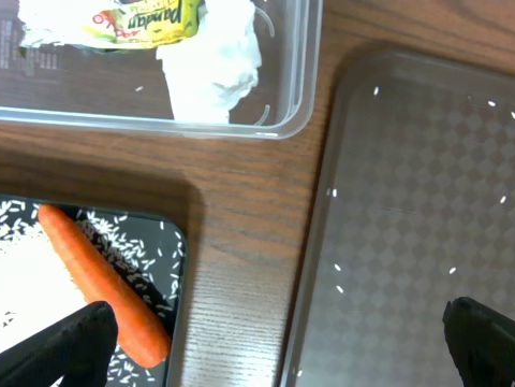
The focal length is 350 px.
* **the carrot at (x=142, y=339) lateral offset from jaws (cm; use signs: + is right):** -10
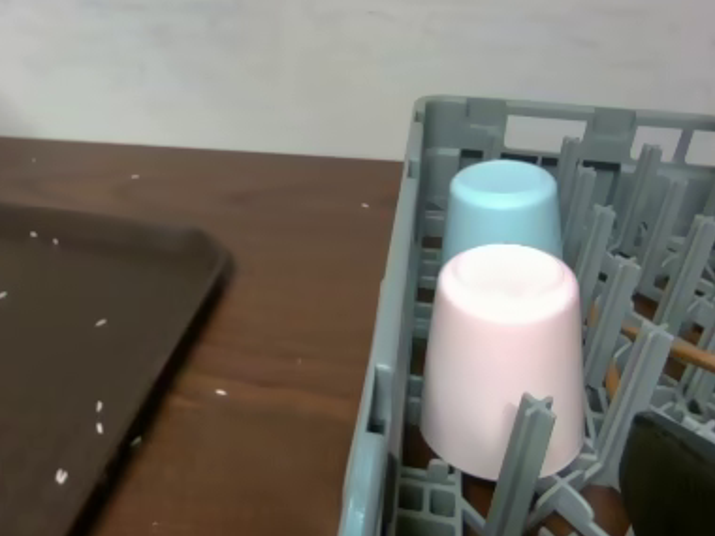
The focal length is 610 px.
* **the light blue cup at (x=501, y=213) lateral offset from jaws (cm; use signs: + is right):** 9
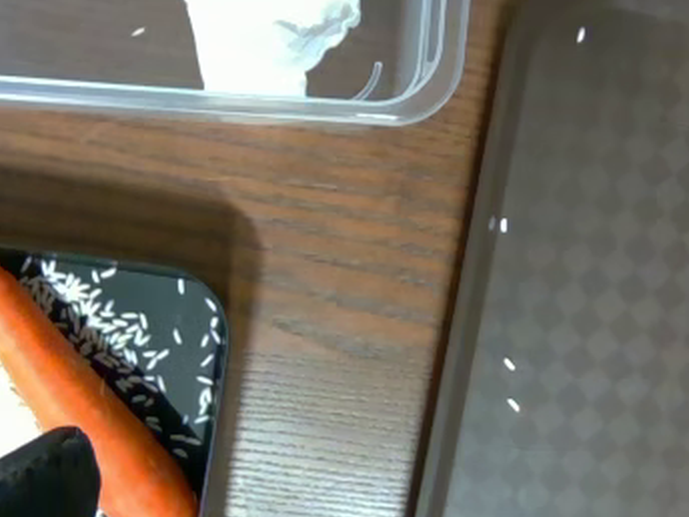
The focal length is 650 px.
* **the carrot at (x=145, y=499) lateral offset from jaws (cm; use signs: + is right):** -10
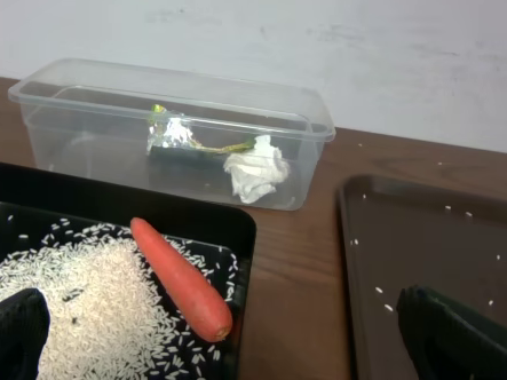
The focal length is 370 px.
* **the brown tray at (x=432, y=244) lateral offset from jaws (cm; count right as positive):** 21
